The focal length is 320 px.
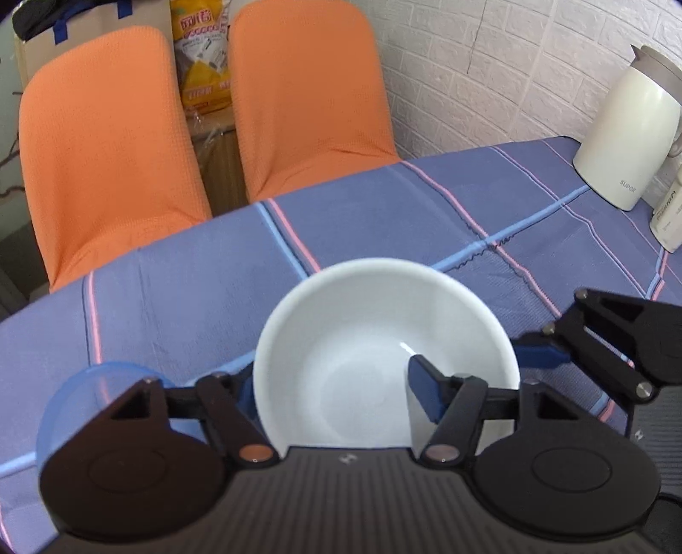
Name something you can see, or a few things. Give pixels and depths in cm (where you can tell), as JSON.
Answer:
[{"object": "table", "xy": [383, 222], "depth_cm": 24.1}, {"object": "blue bowl", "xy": [72, 396]}, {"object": "white jug", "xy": [627, 132]}, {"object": "white bowl", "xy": [375, 341], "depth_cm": 16.7}]

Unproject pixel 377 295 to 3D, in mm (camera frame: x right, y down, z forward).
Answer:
(13, 6, 160)

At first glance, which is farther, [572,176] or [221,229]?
[572,176]

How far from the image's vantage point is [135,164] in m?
0.441

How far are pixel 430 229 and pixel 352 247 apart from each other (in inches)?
2.66

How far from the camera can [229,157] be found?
0.770 metres

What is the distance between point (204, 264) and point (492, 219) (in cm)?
24.2

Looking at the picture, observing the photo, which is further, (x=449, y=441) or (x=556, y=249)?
(x=556, y=249)

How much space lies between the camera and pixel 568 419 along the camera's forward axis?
68 mm

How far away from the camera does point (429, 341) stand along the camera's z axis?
0.530 ft

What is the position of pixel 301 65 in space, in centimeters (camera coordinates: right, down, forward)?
(-10.4, -44.9, 54.0)

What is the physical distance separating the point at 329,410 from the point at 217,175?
796 millimetres

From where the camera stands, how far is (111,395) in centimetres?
13.4

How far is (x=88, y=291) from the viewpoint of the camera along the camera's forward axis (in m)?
0.170

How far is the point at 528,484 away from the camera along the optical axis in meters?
0.046

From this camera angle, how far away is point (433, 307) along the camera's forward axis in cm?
15.6

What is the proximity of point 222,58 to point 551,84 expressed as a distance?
0.835 m

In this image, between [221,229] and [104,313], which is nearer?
[104,313]
